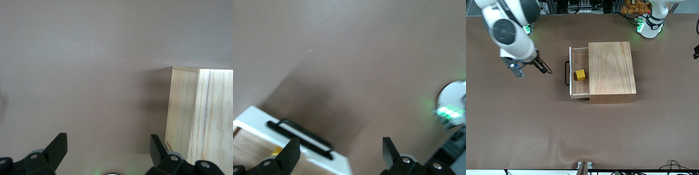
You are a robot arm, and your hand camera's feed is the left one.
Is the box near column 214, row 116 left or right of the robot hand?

right

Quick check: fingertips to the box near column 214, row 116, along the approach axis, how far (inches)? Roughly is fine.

roughly 9 inches

